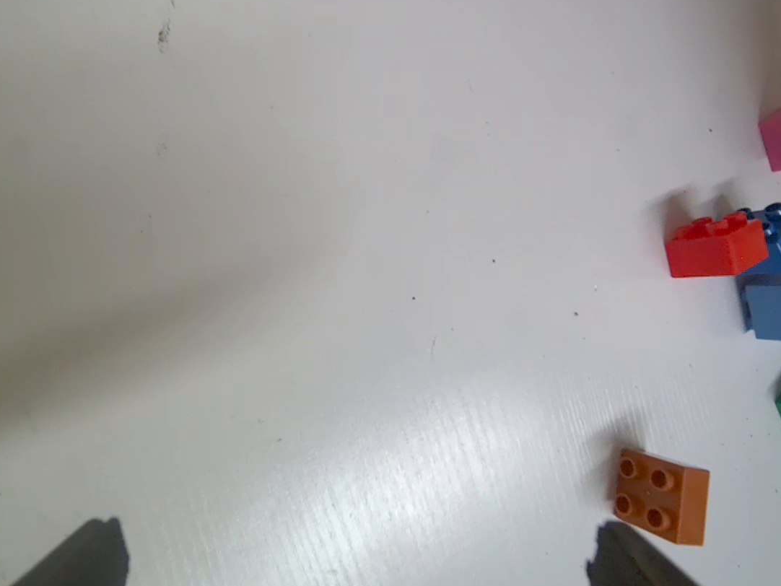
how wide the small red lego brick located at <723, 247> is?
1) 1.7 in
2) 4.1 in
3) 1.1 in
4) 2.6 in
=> 3
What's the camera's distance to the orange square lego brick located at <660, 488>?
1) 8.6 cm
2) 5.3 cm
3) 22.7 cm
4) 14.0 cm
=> 3
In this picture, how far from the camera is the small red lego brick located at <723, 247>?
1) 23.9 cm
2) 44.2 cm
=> 1
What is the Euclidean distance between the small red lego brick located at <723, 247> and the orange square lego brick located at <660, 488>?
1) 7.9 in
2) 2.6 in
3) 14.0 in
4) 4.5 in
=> 4
